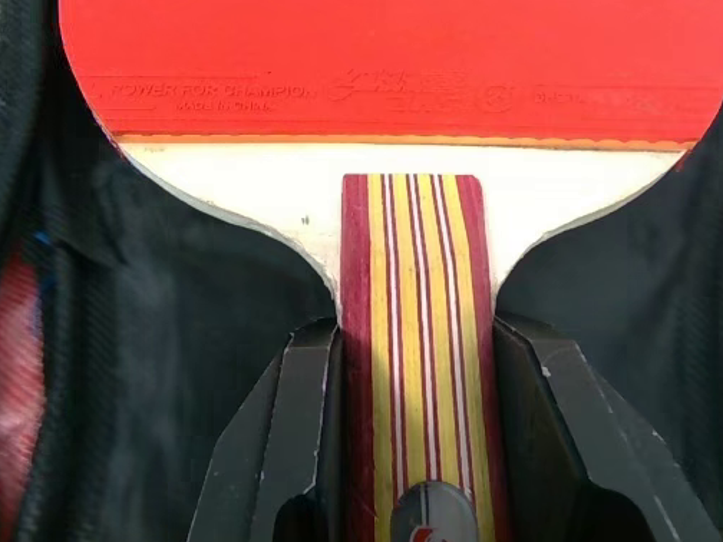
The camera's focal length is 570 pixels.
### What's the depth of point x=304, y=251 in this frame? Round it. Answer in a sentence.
It's 10 cm away.

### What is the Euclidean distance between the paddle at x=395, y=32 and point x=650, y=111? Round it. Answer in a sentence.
I get 5 cm.

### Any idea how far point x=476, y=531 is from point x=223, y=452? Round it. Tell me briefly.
Estimated: 4 cm.

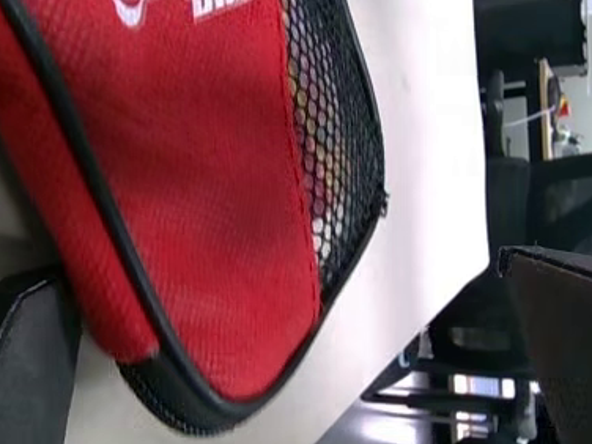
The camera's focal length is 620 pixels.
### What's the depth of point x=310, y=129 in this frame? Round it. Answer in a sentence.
It's 16 cm away.

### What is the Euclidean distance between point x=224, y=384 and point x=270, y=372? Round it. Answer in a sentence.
I get 2 cm.

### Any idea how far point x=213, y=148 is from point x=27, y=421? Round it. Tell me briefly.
Estimated: 6 cm.

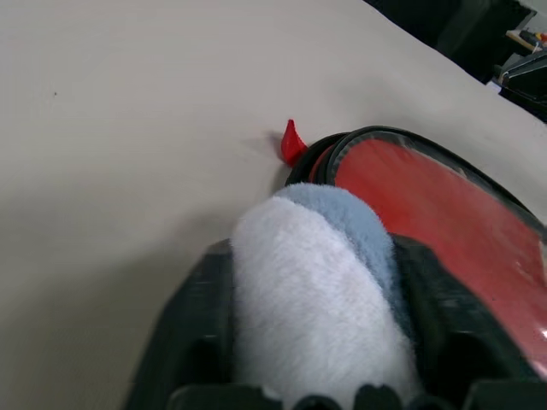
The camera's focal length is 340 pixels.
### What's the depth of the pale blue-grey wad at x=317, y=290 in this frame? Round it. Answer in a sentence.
It's 7 cm away.

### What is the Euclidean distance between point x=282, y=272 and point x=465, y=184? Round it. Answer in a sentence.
I get 22 cm.

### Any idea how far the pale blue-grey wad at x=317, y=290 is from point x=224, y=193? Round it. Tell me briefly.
Estimated: 10 cm.

